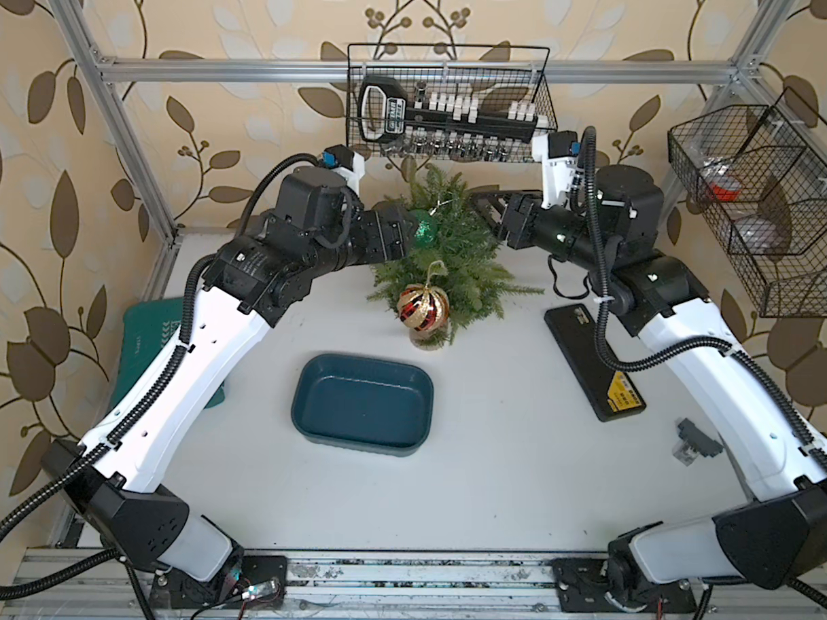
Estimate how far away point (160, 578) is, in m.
0.75
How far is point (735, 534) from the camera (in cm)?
45.9
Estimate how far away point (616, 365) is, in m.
0.49
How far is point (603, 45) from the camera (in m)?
0.92
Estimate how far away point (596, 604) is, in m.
0.73
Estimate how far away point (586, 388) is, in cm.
94.8
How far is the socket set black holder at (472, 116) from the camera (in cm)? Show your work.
Endpoints: (404, 116), (540, 116)
True span ~ 22.8 cm
Span in pixels = 540 - 404 = 136 px
Focal length ~ 500 px
Distance from the camera = focal length * true span / span in pixels = 500 * 22.8 / 136 = 83.8 cm
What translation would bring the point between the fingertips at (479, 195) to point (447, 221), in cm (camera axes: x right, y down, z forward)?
-3.5, 2.8, 6.7
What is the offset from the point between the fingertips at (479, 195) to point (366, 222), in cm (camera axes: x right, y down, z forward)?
-15.5, 4.8, -9.6
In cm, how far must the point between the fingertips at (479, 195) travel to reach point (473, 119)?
21.2
